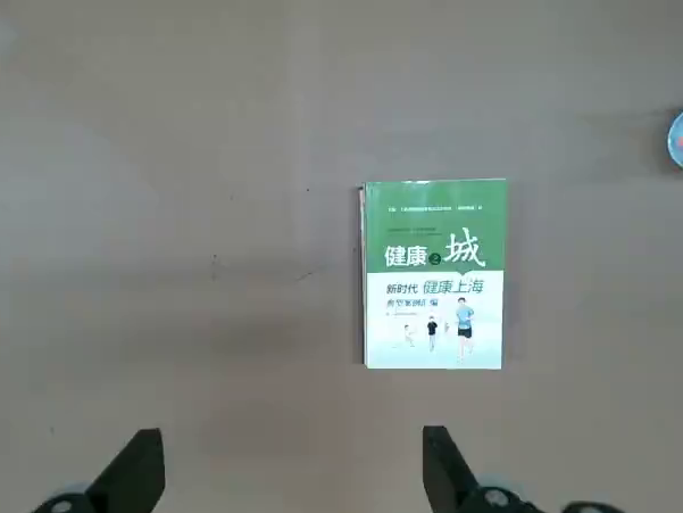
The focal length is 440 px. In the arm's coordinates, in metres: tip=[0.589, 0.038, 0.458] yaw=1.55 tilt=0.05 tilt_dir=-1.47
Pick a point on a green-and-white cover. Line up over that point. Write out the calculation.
Green-and-white cover: pixel (434, 236)
Going straight down, the gripper lands at: (330, 275)
Gap right in the image ≈ 0.130 m
Gap up in the image ≈ 0.054 m
Image right, in the arm's axes = (cos(yaw), sin(yaw)) = (cos(1.55), sin(1.55)) = (0.021, 1.000)
Image up, in the arm's axes = (-sin(yaw), cos(yaw)) = (-1.000, 0.021)
Move = gap right × image right + gap up × image up = 0.130 × (0.021, 1.000) + 0.054 × (-1.000, 0.021) = (-0.051, 0.131) m
Goal = tip + move = (0.589, 0.038) + (-0.051, 0.131) = (0.538, 0.169) m
Length of the move = √((-0.051)² + 0.131²) = 0.141 m
Already lined up (within 0.02 m)? 0.141 ≥ 0.02, so no
